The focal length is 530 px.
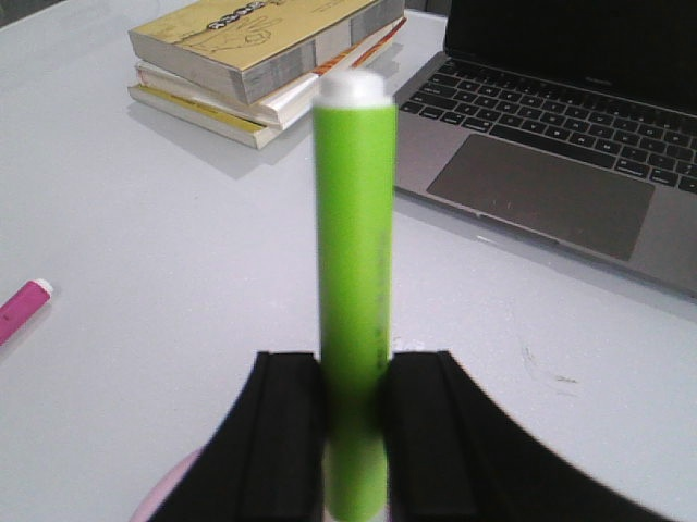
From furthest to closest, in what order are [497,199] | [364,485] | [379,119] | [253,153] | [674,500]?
[253,153]
[497,199]
[674,500]
[364,485]
[379,119]

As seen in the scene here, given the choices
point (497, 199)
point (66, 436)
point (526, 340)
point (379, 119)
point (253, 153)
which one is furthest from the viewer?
point (253, 153)

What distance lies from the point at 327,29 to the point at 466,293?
0.25m

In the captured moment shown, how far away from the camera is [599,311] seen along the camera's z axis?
31.7 centimetres

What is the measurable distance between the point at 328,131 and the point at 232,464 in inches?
2.09

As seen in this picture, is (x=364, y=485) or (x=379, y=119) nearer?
(x=379, y=119)

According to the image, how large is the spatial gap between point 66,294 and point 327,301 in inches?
11.63

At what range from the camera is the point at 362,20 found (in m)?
0.47

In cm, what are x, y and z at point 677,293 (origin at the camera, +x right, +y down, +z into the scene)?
(20.0, 2.7, 32.5)

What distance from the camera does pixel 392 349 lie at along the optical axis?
30.3 centimetres

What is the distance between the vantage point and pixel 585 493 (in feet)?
0.23

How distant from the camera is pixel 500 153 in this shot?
16.27 inches

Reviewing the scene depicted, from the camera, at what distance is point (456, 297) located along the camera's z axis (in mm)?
328

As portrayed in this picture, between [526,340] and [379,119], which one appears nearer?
[379,119]

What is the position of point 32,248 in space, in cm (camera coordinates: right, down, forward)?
(-21.4, 0.0, 36.9)

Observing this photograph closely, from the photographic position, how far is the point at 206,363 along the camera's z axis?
30.0cm

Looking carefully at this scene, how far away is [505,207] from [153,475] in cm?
27.0

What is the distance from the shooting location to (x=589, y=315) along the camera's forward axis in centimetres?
31.5

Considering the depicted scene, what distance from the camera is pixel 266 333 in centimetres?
31.3

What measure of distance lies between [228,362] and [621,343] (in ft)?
0.72

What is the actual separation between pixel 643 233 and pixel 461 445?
0.32 metres

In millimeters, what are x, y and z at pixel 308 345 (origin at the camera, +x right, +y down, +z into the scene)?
(-21, 55, 307)

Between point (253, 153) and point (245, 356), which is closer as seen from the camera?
point (245, 356)
